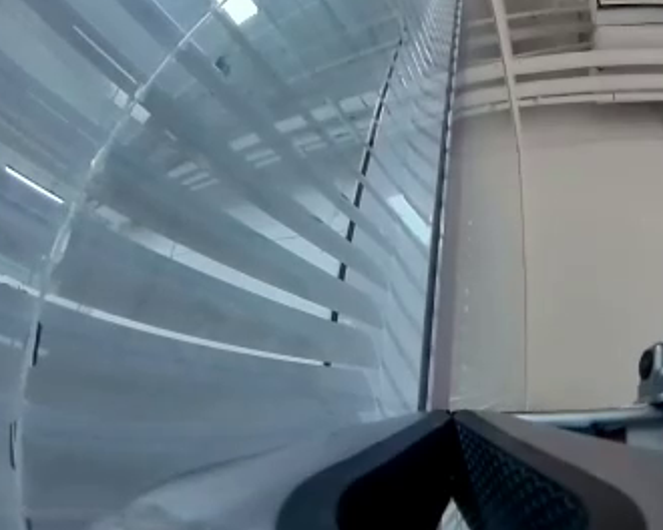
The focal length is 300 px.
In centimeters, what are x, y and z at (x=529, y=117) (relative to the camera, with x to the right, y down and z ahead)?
(122.4, -98.8, 154.4)

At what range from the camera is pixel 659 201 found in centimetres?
97.8

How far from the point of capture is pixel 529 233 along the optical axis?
1.323 meters

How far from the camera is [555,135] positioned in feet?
4.642

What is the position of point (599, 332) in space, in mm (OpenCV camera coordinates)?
(1205, 344, 1021)

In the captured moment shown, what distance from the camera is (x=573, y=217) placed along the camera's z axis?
4.015 feet

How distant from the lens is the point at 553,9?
109.4 centimetres

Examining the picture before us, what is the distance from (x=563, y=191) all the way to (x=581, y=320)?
732mm

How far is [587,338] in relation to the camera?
1046 mm

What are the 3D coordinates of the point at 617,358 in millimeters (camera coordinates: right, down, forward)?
(1261, 469, 947)

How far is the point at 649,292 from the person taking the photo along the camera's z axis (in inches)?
36.33

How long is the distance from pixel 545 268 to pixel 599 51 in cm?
123.4

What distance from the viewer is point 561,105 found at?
1.462 metres

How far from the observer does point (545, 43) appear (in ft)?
4.224
